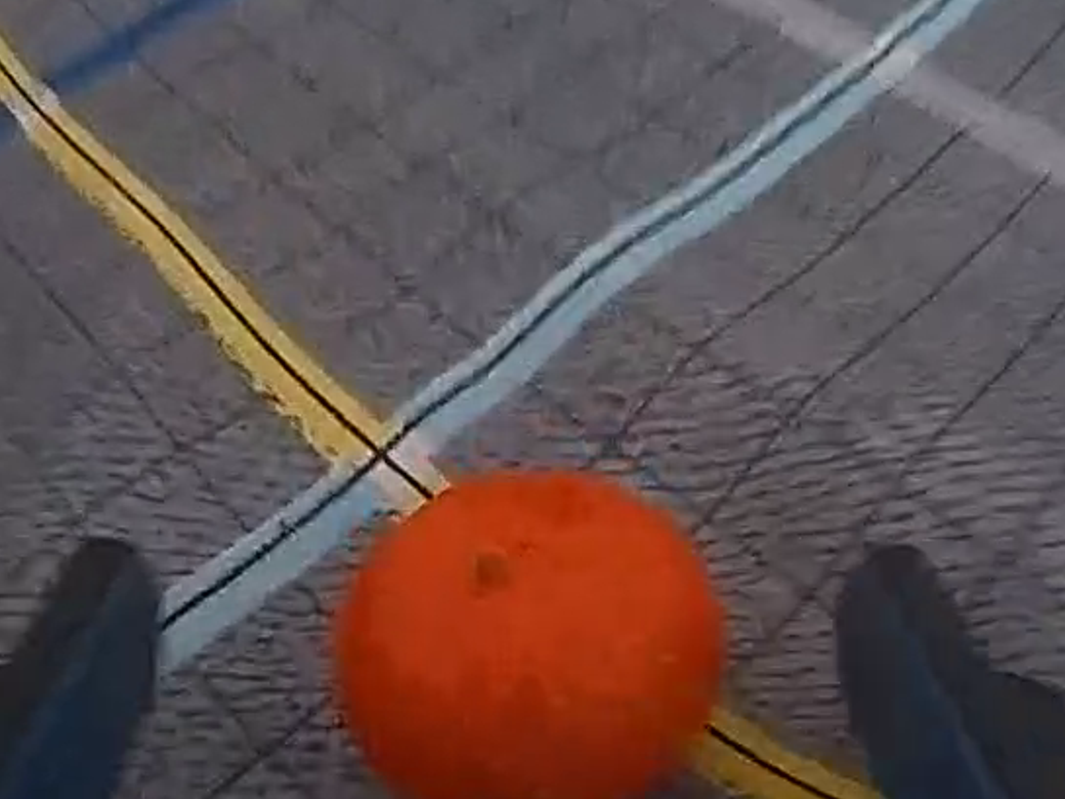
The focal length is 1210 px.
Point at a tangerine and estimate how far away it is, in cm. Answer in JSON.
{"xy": [526, 630], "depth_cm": 10.5}
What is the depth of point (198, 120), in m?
0.20
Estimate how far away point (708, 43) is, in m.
0.20
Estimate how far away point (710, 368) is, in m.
0.16
